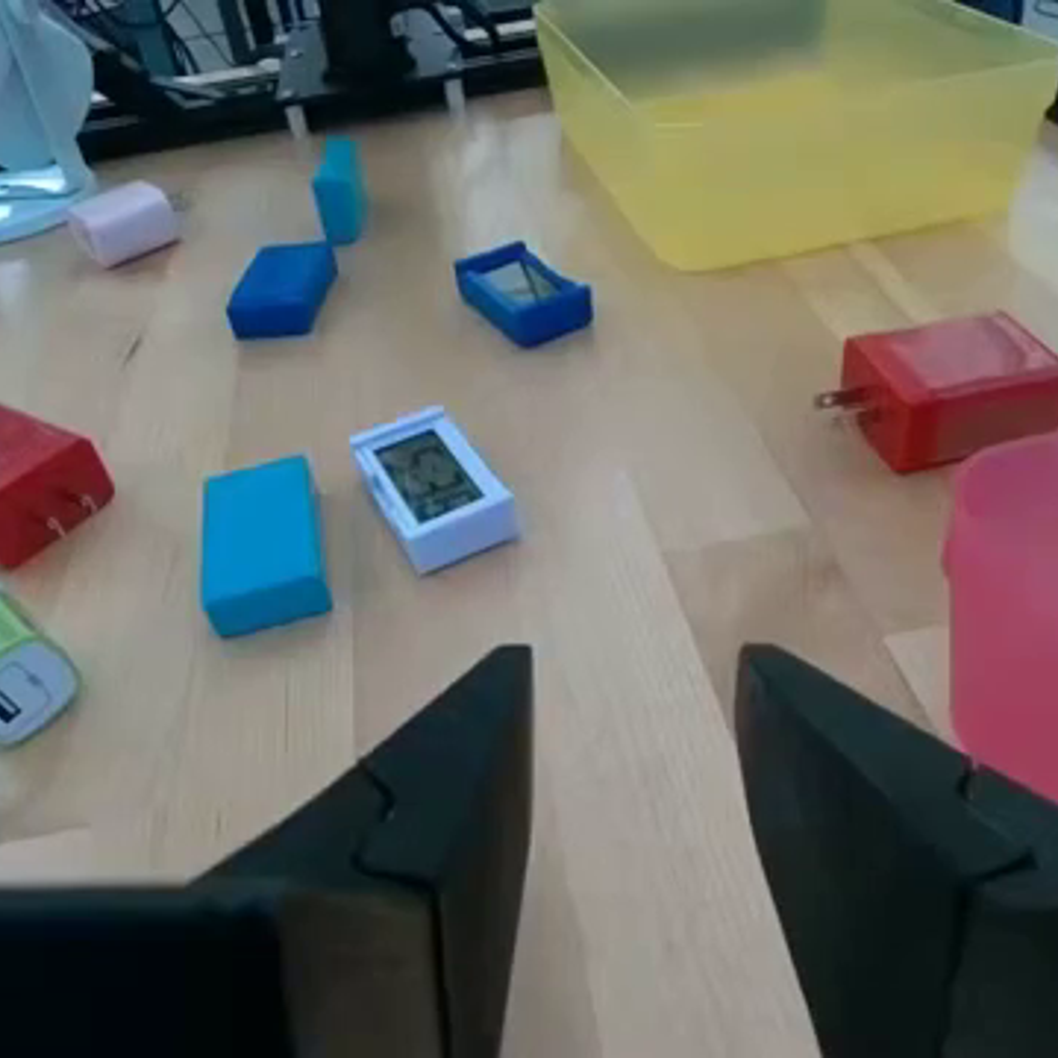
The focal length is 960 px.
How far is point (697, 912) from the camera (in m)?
0.203
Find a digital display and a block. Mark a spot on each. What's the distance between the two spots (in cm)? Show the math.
Digital display: at (421, 465), depth ≈ 30.9 cm
Block: at (263, 562), depth ≈ 27.8 cm
Offset in the image plane ≈ 5.1 cm
Depth offset = 30.9 - 27.8 = 3.1 cm
Distance = √(offset in the image plane² + depth offset²) = √(5.1² + 3.1²) = 6.0 cm
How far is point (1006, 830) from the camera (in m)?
0.064
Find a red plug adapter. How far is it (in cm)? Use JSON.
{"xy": [4, 480], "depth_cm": 30.6}
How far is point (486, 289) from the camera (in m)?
0.397
